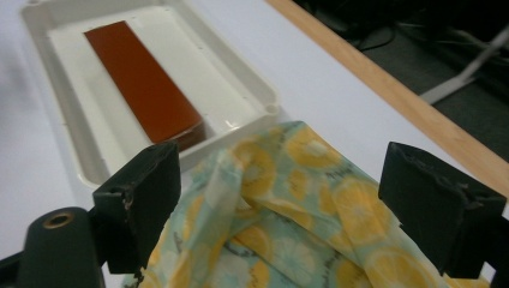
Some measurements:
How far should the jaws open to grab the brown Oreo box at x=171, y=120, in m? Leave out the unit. 0.046
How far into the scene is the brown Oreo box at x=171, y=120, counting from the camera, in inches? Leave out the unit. 9.0
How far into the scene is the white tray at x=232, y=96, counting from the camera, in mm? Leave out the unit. 329
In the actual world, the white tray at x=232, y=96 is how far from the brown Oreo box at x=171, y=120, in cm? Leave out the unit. 11.8
